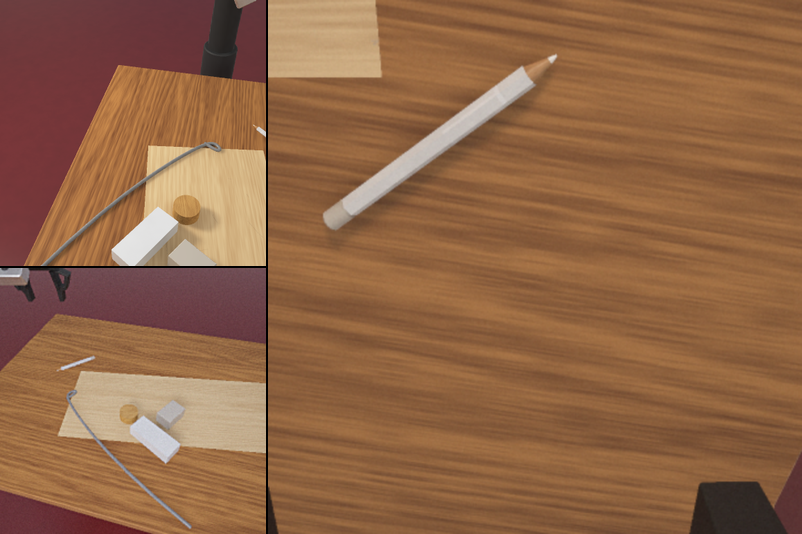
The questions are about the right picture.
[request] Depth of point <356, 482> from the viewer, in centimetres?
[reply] Estimated at 40.7 centimetres.
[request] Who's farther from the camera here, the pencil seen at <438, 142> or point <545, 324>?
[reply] Point <545, 324> is farther.
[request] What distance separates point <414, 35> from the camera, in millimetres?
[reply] It's 282 millimetres away.
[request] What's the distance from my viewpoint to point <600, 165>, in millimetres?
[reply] About 311 millimetres from the camera.
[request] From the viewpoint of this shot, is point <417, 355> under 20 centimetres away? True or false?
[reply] false
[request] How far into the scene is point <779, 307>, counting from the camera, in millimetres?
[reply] 349 millimetres or so.
